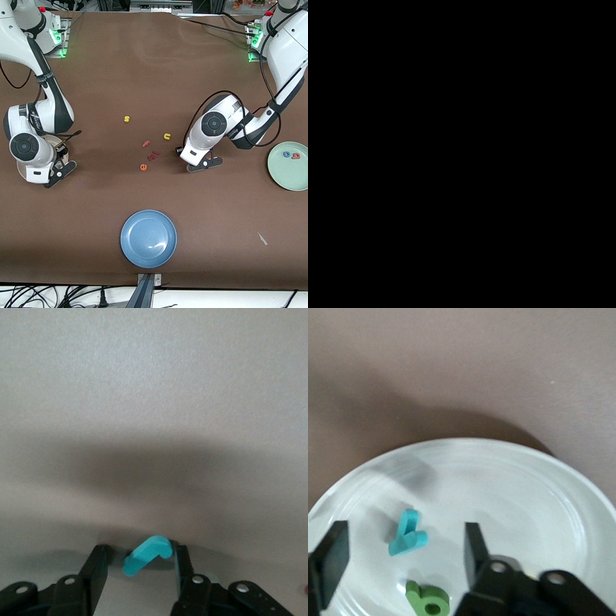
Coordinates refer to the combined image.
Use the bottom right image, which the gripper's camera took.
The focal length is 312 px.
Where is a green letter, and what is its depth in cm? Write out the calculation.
Pixel: (427, 599)
Edges: (407, 598), (448, 598)
Apparent size = 448 - 407 = 41 px
Real size ≈ 2.8 cm
Depth = focal length × real size / apparent size = 312 × 2.8 / 41 = 21.3 cm
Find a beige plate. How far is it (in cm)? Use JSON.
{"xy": [572, 488], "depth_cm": 16.8}
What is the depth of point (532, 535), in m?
0.192
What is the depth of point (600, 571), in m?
0.187
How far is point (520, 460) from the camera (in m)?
0.164
